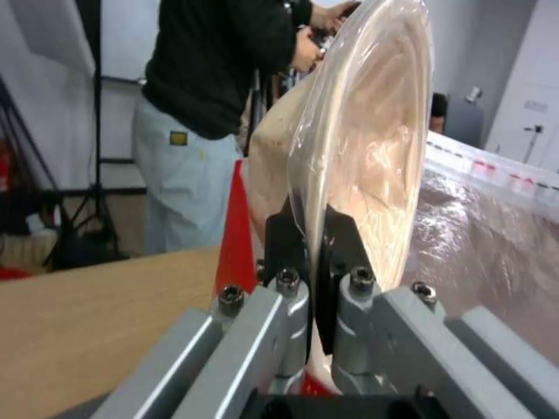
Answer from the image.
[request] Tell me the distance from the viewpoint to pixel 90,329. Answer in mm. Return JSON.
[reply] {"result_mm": 431}
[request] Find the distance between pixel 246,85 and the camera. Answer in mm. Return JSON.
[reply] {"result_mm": 876}
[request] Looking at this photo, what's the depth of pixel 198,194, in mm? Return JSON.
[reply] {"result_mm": 864}
